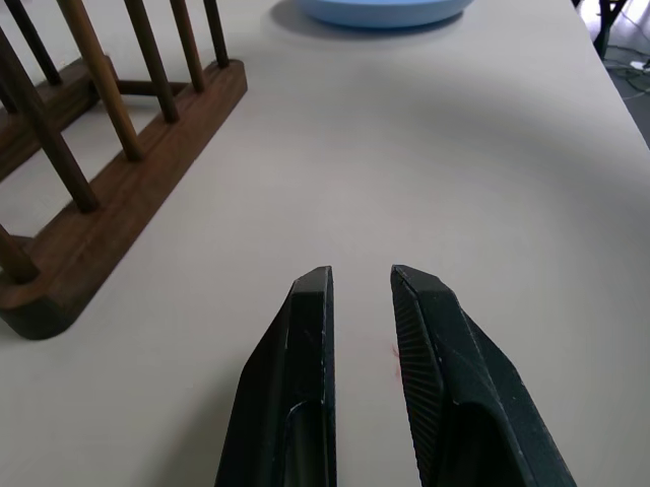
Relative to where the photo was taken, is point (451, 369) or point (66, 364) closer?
point (451, 369)

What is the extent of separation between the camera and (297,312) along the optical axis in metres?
0.075

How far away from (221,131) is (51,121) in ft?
0.366

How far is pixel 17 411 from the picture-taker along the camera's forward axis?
0.123m

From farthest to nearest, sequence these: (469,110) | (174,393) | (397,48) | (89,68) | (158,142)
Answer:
(397,48)
(469,110)
(158,142)
(89,68)
(174,393)

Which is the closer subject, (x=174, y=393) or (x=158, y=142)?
(x=174, y=393)

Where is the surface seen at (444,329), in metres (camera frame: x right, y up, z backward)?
(0.020, -0.014, -0.069)

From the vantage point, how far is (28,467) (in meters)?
0.111

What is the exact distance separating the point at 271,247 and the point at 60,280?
0.077m

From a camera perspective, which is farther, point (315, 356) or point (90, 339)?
point (90, 339)

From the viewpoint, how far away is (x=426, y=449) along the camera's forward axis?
0.069 meters

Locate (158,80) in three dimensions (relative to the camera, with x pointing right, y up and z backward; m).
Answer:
(-0.083, 0.083, -0.200)

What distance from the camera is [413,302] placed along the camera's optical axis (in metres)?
0.077

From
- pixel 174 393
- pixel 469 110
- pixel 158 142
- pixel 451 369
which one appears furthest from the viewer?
pixel 469 110

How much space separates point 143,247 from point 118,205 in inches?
0.80

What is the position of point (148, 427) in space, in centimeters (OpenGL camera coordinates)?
(-5.2, -5.4, -11.8)

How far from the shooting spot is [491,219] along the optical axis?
0.177m

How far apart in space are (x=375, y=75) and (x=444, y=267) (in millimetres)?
189

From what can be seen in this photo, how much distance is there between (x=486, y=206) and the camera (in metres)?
0.184

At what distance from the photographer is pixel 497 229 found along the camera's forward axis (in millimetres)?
173

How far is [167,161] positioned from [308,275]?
0.450 ft

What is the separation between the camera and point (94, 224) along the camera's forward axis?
0.156m

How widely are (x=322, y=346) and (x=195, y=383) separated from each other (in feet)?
0.256
